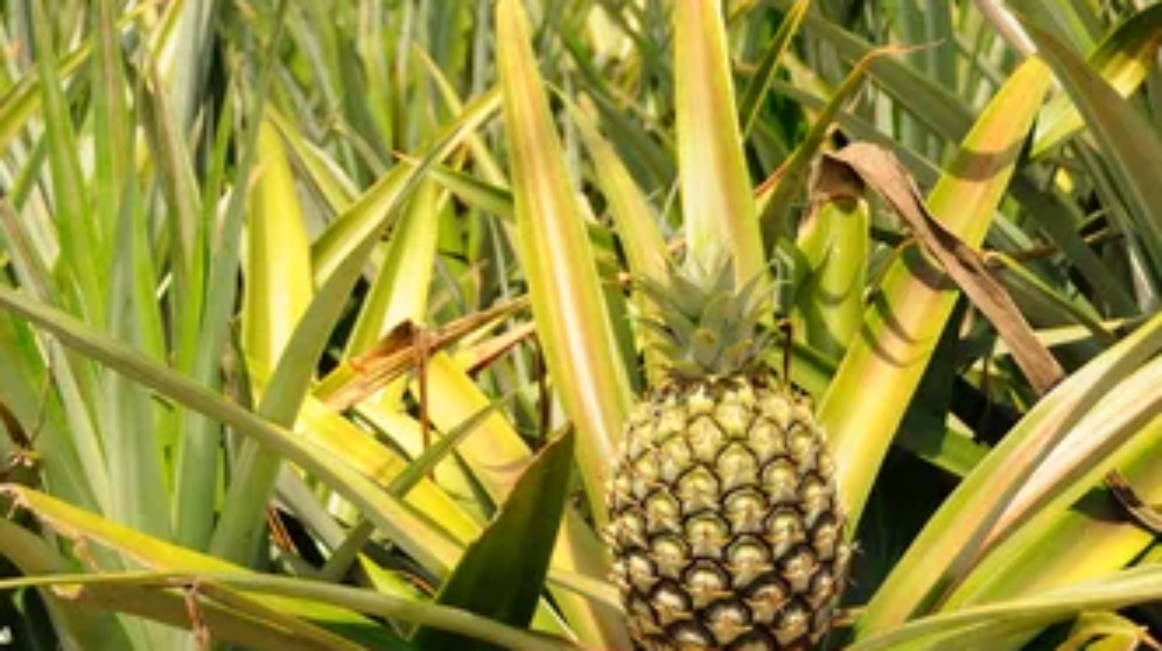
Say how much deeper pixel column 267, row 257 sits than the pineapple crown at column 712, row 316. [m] 0.36 metres
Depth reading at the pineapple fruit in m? 1.26 metres
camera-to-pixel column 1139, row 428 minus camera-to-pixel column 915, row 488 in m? -0.26 metres
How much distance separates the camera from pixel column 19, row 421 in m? 1.35 metres
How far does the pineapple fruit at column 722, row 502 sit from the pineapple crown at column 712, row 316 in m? 0.09 metres
